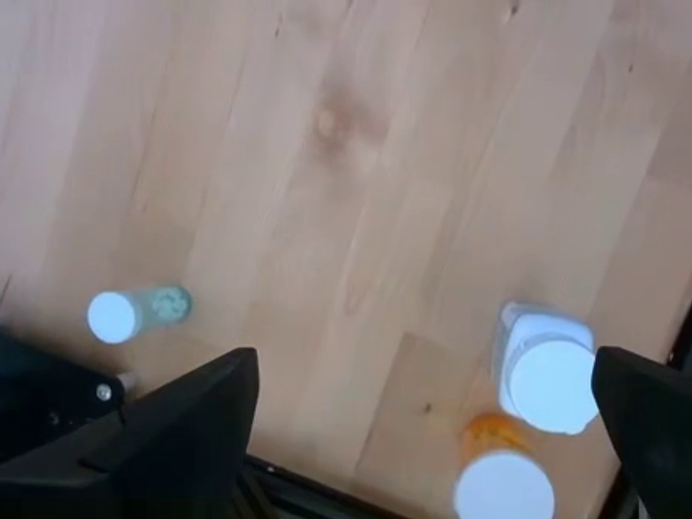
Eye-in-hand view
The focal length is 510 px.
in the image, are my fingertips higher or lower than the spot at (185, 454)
Higher.
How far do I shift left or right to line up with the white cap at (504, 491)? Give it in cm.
4.9 cm right.
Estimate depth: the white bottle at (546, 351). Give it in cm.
About 20.7 cm.
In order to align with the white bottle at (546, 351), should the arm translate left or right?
Right.
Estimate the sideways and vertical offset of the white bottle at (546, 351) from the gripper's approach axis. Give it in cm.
6.0 cm right and 4.1 cm down.
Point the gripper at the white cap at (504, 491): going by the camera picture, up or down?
Down.
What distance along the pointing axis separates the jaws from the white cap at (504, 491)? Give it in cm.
About 8.8 cm.
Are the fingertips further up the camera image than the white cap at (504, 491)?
Yes.
